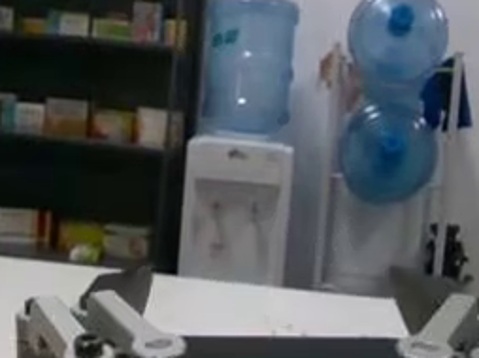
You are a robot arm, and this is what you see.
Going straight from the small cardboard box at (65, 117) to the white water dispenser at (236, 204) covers 69.3 cm.
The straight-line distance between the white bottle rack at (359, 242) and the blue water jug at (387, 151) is 58.8 cm.
